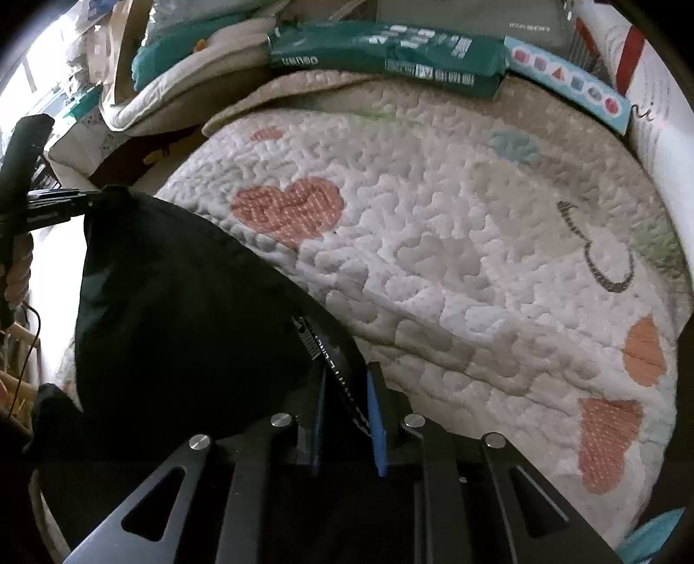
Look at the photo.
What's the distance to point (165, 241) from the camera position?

About 17.6 cm

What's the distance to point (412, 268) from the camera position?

About 16.5 cm

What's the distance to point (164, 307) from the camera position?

About 14.9 cm

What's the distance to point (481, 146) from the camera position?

About 23.1 cm

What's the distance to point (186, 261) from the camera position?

About 16.8 cm

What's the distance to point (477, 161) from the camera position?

About 21.7 cm

